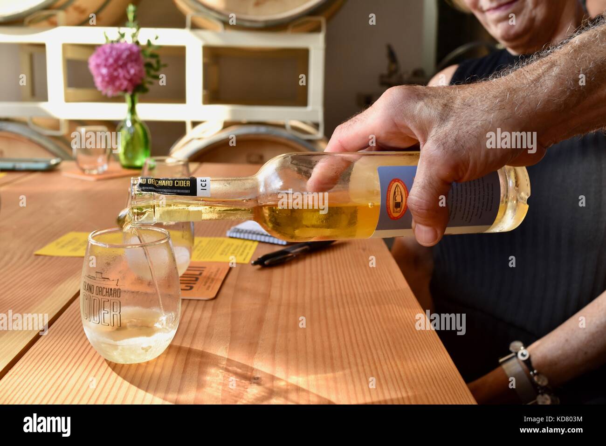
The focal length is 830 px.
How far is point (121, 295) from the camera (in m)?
0.639
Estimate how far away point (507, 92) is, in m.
0.707
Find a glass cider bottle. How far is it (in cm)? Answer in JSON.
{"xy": [330, 197], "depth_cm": 73.5}
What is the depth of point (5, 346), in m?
0.685
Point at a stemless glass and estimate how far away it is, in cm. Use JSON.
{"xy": [129, 294], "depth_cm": 64.0}
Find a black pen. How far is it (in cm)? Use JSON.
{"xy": [290, 252], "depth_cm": 88.3}
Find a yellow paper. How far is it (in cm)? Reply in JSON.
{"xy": [74, 244], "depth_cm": 91.4}
